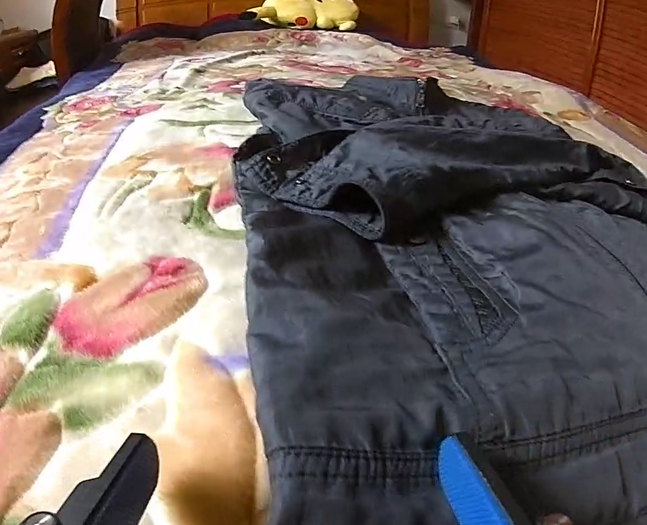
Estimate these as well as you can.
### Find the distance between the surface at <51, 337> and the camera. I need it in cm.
Roughly 16.5 cm from the viewpoint.

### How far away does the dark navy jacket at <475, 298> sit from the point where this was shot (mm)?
Estimated at 183 mm.

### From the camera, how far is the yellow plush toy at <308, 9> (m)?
Looks like 1.443 m.

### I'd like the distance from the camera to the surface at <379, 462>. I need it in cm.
The depth is 10.3 cm.

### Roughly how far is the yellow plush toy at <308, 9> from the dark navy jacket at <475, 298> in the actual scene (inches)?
Straight line: 64.5 in.

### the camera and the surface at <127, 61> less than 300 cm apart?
Yes

